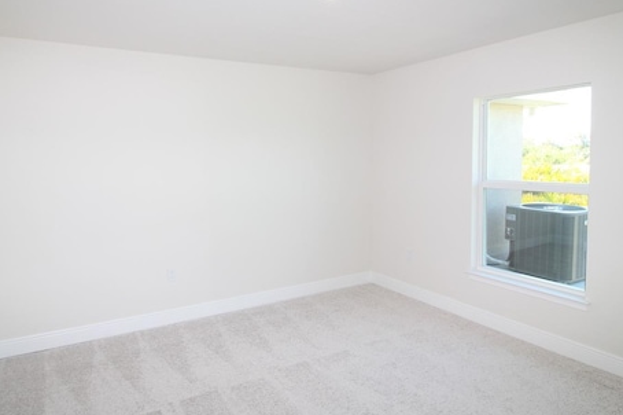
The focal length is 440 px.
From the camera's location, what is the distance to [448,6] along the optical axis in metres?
2.74

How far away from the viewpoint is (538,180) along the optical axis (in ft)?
12.2

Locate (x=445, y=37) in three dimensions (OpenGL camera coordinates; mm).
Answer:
(1043, 1338, -3477)

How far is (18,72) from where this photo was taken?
3.08 metres

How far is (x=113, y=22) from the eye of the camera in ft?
9.15

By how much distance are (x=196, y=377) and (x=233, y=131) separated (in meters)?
2.23

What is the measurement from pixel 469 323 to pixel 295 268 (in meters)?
1.75

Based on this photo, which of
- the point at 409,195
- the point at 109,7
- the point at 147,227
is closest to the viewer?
the point at 109,7

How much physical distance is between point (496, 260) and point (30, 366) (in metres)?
3.93

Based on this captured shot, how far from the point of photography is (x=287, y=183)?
4.58 metres

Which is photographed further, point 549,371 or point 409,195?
point 409,195

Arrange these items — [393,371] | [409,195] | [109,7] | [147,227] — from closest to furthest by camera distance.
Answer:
[109,7], [393,371], [147,227], [409,195]

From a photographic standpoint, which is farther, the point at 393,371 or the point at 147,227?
the point at 147,227

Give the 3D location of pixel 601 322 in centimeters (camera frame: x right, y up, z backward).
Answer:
(202, -80, -329)

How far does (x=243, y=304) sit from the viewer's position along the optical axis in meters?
4.35

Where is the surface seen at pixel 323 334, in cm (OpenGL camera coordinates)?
(9, -107, -377)

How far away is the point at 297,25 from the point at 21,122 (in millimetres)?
2209

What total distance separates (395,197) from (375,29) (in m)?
2.14

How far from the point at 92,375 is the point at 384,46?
338 cm

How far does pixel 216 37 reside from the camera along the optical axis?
10.6 feet

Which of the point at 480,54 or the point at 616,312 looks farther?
the point at 480,54

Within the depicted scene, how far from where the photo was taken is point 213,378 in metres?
2.98

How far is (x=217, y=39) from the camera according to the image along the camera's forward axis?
129 inches
